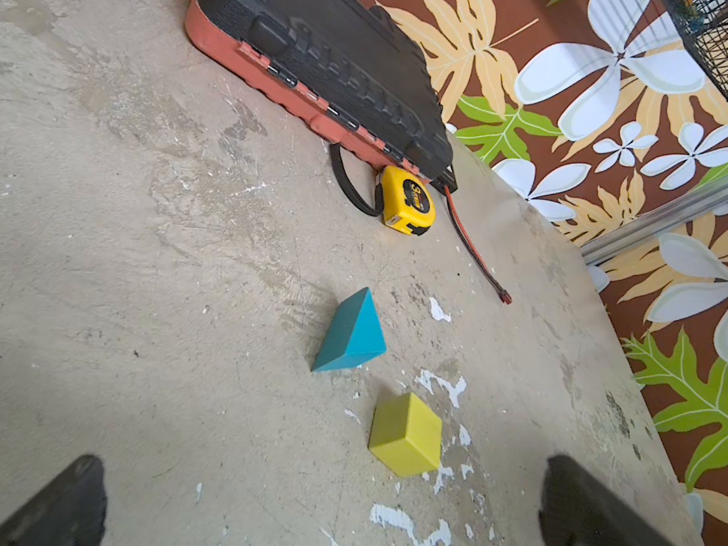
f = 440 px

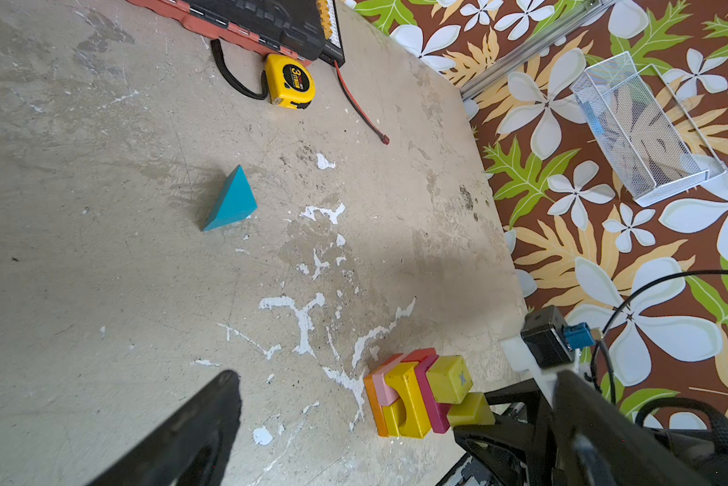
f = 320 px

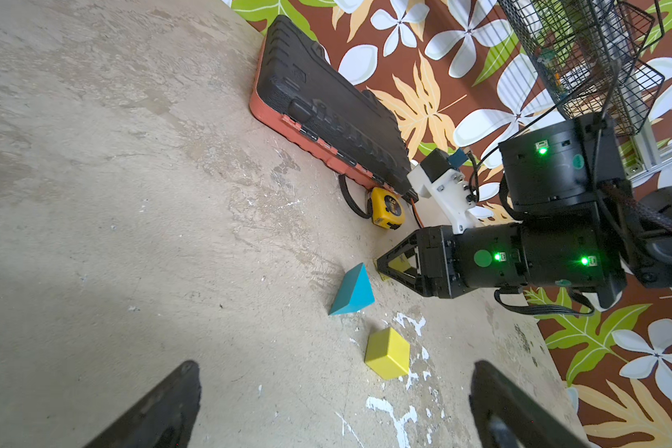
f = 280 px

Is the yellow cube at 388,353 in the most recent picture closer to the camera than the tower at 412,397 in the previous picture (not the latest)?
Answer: Yes
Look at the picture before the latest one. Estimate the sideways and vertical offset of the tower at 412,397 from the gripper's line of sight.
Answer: 17 millimetres right; 202 millimetres down
